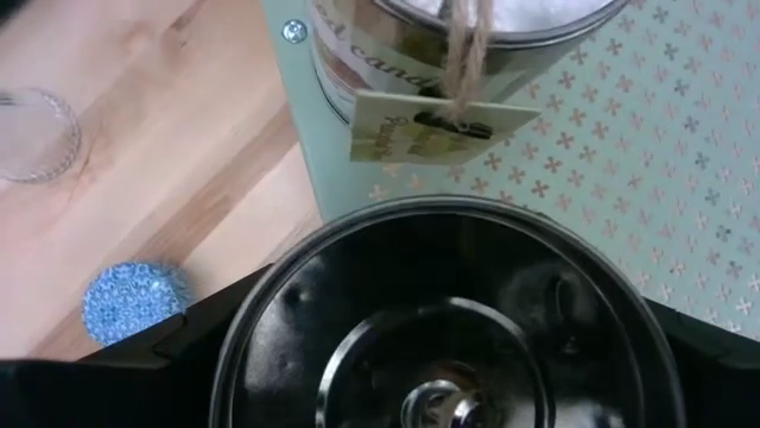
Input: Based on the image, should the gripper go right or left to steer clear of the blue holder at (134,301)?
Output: Right
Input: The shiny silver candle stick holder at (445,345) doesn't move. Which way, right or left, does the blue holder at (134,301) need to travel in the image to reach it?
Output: Right
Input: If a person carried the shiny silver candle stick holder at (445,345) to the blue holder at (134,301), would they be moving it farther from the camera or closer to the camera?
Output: Farther
